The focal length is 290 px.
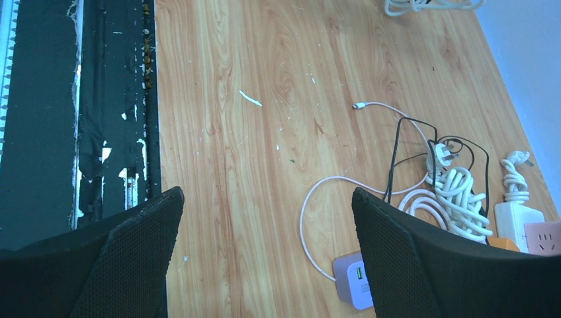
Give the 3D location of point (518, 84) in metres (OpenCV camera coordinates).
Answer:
(0.522, -0.158, 0.609)

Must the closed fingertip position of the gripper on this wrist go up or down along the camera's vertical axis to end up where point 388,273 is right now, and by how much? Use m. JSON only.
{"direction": "down", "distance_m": 0.021}

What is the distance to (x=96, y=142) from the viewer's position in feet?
0.919

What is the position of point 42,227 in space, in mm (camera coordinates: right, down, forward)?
(-202, 60, 241)

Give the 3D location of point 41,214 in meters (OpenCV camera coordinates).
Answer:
(-0.205, 0.050, 0.243)

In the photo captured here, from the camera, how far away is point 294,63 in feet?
1.344

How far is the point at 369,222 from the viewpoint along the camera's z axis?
0.119m

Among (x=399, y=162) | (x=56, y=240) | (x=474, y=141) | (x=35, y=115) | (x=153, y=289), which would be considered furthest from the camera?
(x=474, y=141)

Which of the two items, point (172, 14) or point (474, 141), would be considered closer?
point (172, 14)

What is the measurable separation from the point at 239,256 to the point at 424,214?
280mm

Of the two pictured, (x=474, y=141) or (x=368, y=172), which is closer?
(x=368, y=172)

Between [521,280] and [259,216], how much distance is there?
0.283 metres

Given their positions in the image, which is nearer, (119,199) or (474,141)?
(119,199)

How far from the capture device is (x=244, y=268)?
0.972 ft

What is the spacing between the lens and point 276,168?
13.65 inches

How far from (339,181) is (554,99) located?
0.520 m

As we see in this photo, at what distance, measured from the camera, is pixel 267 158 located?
0.346 meters

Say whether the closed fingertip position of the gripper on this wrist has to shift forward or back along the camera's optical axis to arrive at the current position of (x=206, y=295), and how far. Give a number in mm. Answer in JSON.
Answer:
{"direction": "forward", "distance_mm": 126}

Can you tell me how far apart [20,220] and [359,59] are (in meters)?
0.469

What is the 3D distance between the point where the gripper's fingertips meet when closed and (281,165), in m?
0.201

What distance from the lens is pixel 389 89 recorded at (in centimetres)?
46.9

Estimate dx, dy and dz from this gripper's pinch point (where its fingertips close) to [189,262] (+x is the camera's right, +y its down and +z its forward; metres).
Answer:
(-0.081, 0.083, 0.129)

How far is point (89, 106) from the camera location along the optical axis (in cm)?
28.7

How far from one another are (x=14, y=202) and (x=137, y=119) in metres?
0.125

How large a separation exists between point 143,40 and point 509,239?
56.1 cm

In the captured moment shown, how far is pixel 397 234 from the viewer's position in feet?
0.302

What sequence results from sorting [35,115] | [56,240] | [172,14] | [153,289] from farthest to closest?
[172,14]
[35,115]
[153,289]
[56,240]
